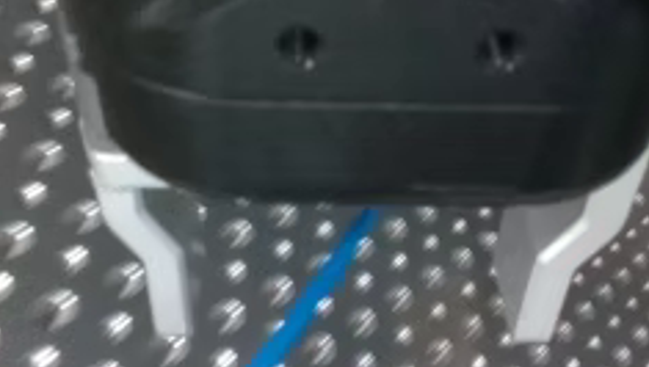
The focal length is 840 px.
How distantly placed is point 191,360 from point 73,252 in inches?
1.47

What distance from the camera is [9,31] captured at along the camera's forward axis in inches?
8.66

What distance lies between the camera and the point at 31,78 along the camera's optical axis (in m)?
0.215

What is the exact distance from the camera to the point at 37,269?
0.187m

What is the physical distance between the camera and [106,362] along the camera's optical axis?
184 mm

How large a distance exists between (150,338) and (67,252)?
2.8 cm

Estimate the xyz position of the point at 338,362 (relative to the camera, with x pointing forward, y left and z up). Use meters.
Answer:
(0.218, -0.004, -0.047)

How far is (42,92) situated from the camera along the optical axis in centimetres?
21.4

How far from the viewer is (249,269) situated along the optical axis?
21.9cm

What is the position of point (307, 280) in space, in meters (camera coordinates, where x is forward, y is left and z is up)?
(0.228, 0.005, -0.026)

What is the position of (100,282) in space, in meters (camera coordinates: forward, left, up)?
(0.193, 0.052, -0.023)

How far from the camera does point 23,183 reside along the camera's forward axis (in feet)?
0.646

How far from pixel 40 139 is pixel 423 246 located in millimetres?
118

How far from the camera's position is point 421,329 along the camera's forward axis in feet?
0.786

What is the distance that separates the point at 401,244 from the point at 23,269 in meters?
0.114

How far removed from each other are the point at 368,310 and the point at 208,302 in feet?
0.161

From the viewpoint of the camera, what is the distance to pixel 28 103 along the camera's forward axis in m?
0.210
